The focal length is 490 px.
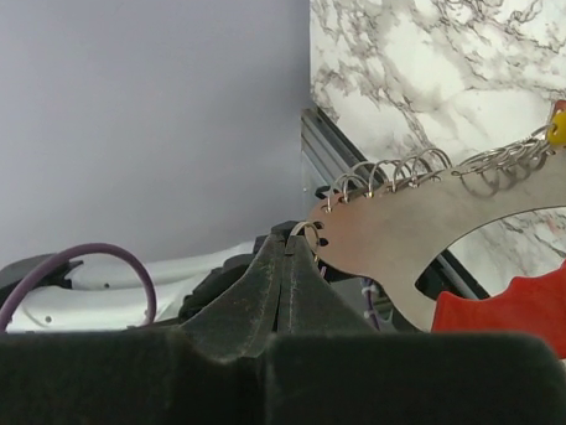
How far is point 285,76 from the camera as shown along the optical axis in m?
0.72

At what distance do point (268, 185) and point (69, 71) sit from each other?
342 millimetres

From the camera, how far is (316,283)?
103 mm

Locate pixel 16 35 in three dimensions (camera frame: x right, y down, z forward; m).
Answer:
(-0.333, -0.222, 0.608)

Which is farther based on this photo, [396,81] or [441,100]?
[396,81]

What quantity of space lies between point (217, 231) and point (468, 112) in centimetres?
56.4

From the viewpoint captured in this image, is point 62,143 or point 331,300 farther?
point 62,143

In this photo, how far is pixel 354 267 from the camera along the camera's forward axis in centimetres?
15.2

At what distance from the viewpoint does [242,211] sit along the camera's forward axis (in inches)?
32.88

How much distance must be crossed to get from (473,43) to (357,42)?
208 mm

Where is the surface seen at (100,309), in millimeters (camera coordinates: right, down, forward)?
(-151, 80, 417)

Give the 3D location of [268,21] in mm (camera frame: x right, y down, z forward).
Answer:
(-21, -270, 674)

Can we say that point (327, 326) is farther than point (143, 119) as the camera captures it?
No

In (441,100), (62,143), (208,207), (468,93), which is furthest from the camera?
(208,207)

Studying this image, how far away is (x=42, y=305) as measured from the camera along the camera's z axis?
0.43 meters

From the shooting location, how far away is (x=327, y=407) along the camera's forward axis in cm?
3.2

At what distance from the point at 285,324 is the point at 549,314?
0.09 m

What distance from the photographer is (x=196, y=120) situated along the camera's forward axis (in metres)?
0.73

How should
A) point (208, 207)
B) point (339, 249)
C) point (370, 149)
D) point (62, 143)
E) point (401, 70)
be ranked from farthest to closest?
1. point (208, 207)
2. point (62, 143)
3. point (370, 149)
4. point (401, 70)
5. point (339, 249)

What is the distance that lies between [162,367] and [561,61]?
0.951 feet

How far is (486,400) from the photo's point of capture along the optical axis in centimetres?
3.1

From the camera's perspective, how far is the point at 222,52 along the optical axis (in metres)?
0.68

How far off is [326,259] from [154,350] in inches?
4.78
